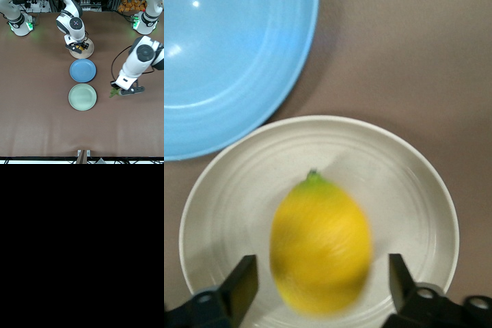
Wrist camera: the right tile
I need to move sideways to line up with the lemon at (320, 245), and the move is 2 millimetres to the left.
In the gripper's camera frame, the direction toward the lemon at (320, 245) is up.
